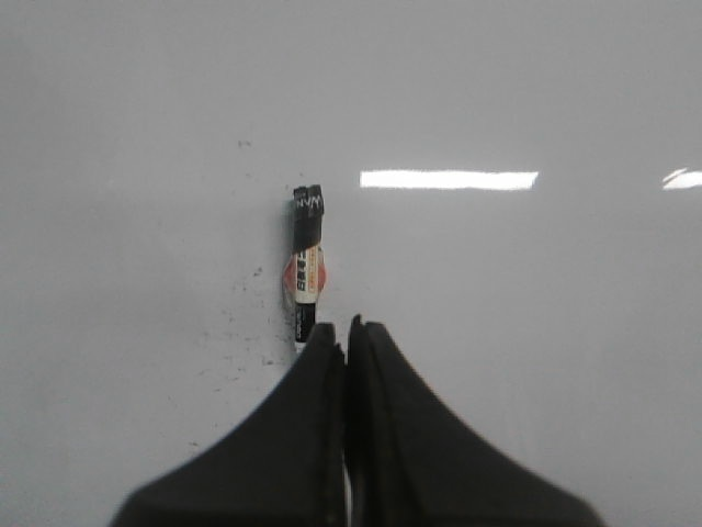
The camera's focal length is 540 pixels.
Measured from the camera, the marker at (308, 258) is 14.0in away.
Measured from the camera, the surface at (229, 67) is 14.6in away.
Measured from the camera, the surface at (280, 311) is 15.2in away.
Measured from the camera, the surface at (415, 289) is 15.4in away.
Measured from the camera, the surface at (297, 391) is 3.5in away.
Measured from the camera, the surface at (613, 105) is 15.2in away.
